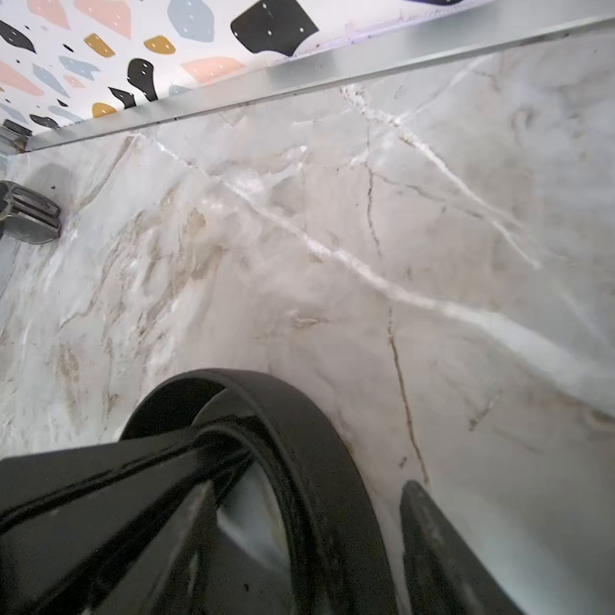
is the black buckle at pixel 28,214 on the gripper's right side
No

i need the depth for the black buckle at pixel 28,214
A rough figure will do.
12 inches

